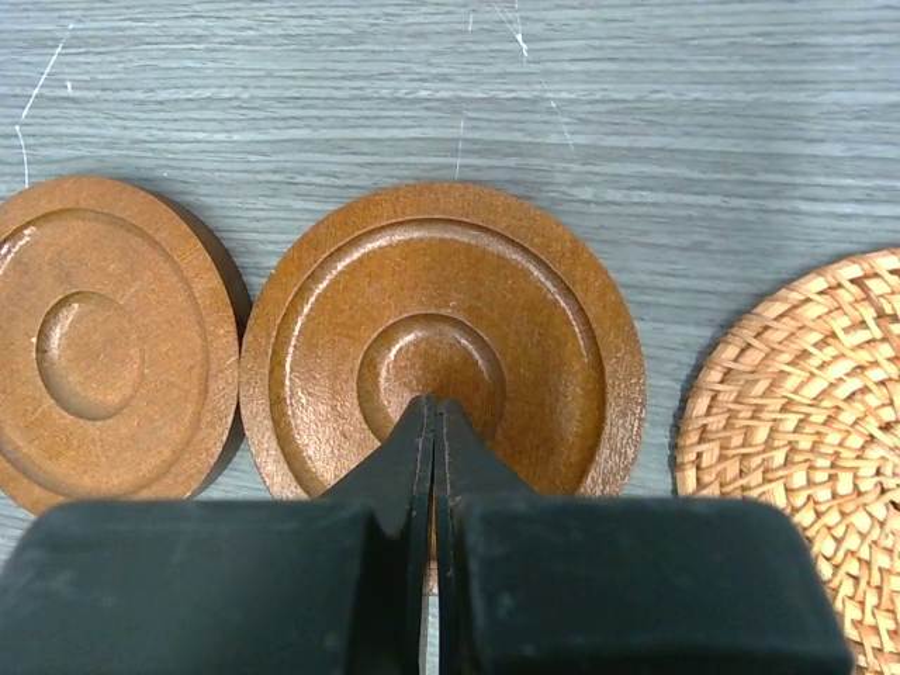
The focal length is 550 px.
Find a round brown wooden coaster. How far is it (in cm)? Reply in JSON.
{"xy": [442, 288], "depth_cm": 14.5}
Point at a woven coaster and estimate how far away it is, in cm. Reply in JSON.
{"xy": [792, 421], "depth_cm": 13.4}
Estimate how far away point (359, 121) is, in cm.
15.6
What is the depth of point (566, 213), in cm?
14.6
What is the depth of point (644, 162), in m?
0.14
